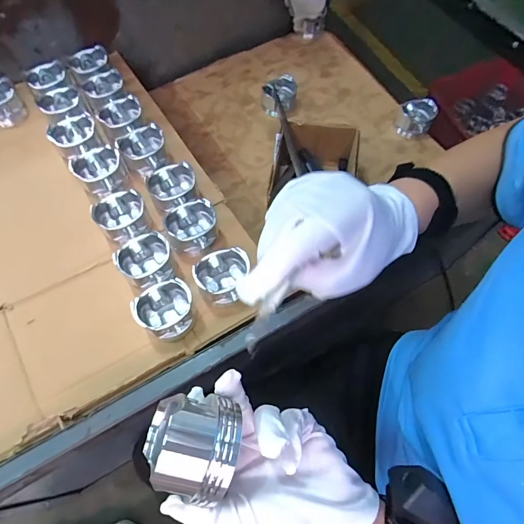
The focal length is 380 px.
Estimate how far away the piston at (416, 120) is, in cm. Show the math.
Edges: (397, 117), (436, 117)
Real size ≈ 8.3 cm
Size in pixels = 436 - 397 = 39 px
Distance from the camera = focal length * real size / size in pixels = 380 * 8.3 / 39 = 80.9 cm
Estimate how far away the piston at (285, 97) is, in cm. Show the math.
Edges: (286, 74), (286, 115)
Real size ≈ 9.0 cm
Size in pixels = 115 - 74 = 41 px
Distance from the camera = focal length * real size / size in pixels = 380 * 9.0 / 41 = 83.4 cm
